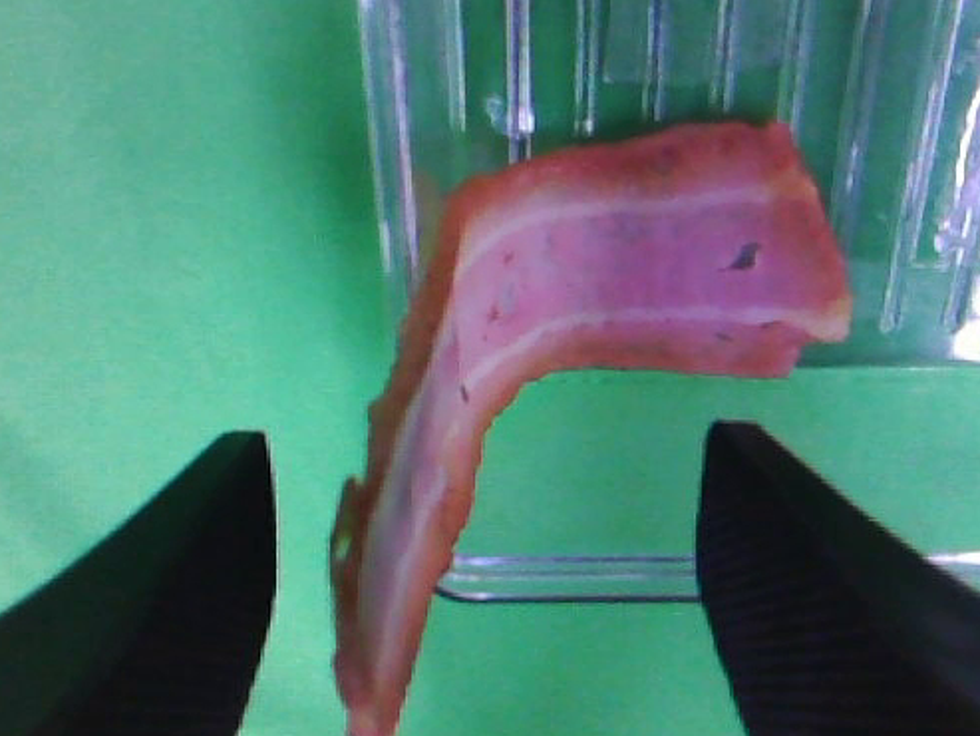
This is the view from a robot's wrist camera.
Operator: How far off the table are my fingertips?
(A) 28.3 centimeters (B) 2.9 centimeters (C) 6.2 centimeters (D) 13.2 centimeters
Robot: (C) 6.2 centimeters
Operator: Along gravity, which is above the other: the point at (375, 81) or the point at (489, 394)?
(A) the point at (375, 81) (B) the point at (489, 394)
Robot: (B) the point at (489, 394)
